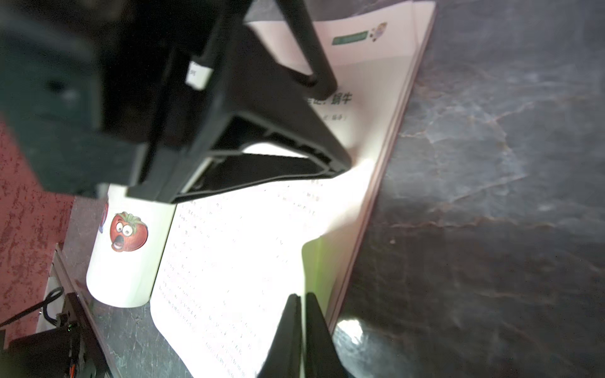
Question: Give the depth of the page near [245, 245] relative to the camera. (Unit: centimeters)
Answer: around 15.4 centimeters

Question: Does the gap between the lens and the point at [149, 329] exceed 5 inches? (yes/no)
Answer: yes

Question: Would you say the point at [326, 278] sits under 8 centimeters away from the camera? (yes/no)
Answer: no

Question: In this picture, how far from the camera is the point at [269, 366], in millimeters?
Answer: around 61 millimeters

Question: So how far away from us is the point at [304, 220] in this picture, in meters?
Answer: around 0.131 meters

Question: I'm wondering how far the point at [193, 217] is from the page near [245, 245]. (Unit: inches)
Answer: around 2.9 inches

